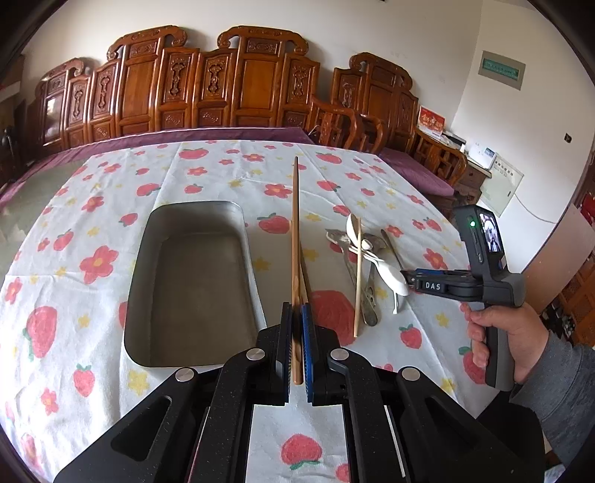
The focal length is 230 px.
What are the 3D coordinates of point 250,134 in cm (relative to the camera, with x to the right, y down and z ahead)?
(-22.7, -58.1, 99.9)

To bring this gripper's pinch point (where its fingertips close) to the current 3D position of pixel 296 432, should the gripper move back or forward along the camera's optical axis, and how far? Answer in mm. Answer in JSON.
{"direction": "forward", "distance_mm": 26}

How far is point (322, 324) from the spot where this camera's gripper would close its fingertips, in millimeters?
126

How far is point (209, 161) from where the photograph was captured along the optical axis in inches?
19.02

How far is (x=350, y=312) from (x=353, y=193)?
0.31 metres

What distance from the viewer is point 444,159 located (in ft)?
3.76

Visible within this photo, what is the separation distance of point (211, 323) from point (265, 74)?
1.31 meters

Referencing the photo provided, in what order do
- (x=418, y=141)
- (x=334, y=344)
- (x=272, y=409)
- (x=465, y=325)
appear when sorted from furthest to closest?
(x=418, y=141), (x=465, y=325), (x=272, y=409), (x=334, y=344)

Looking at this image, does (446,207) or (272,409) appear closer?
(272,409)

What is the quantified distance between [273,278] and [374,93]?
150.1cm

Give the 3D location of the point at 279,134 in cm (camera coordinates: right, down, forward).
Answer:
(-9.2, -60.2, 105.3)

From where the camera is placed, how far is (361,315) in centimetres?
26.3

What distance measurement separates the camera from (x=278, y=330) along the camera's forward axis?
0.10 metres

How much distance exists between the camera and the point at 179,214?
10.71 inches

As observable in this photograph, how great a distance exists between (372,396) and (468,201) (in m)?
1.93

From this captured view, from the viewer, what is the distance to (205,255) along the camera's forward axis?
28.0 centimetres

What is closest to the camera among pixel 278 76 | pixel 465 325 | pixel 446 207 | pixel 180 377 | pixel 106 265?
pixel 180 377

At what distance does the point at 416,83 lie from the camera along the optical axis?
1185mm

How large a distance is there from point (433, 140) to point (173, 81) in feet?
5.36

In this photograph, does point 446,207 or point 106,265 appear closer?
point 106,265

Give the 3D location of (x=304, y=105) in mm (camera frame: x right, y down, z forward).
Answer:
(42, -855, 1131)

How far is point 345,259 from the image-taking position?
1.077 ft

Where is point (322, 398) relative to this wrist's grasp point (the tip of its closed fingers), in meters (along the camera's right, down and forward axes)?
(0.008, 0.012, -0.068)

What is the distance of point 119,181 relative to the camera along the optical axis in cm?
37.1

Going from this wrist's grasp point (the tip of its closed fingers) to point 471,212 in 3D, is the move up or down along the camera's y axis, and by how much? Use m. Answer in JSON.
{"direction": "up", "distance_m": 0.077}

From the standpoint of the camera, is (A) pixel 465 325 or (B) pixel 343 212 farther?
(B) pixel 343 212

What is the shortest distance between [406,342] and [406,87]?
5.625ft
